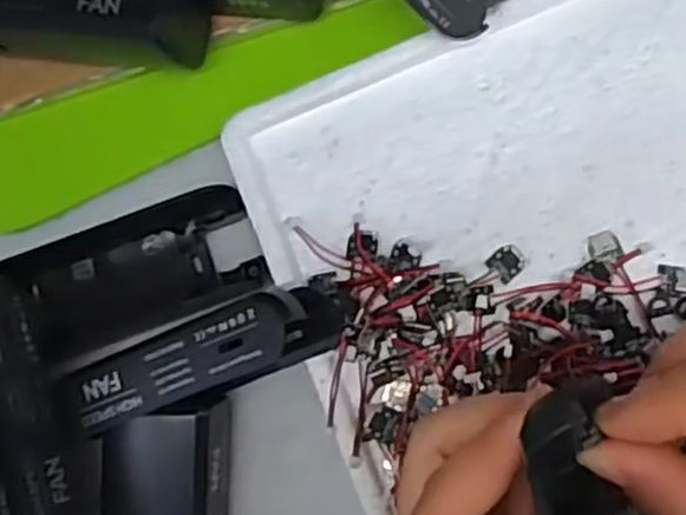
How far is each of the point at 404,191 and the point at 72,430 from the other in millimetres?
157

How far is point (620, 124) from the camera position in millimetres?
326

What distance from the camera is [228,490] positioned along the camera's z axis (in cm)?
36.1

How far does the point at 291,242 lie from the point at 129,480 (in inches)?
4.50

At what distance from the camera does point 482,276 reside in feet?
1.09

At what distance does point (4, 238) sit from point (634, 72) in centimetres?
28.4

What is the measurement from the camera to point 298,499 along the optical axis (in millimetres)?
365

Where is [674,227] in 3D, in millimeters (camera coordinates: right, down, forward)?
(133, -12, 319)

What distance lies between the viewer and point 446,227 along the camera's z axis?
13.38 inches

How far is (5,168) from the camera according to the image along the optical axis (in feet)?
1.30

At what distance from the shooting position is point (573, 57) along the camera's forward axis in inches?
13.10

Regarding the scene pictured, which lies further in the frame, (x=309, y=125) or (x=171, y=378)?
(x=309, y=125)

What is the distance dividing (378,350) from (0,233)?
18.0 centimetres

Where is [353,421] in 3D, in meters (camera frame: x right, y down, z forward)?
(0.005, 0.065, 0.335)

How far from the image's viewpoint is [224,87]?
0.42 metres

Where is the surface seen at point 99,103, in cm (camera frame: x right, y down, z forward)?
(-10.9, -7.1, 40.9)

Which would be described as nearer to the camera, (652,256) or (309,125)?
(652,256)

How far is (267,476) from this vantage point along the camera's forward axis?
366 mm

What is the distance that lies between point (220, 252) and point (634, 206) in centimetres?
17.8

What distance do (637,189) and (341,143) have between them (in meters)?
0.12
